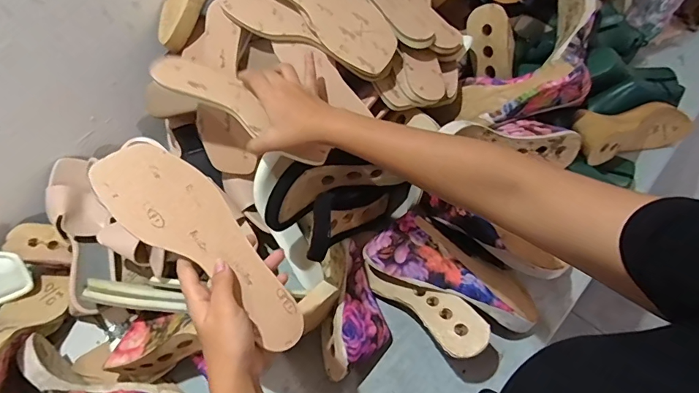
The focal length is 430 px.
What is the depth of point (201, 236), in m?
0.41
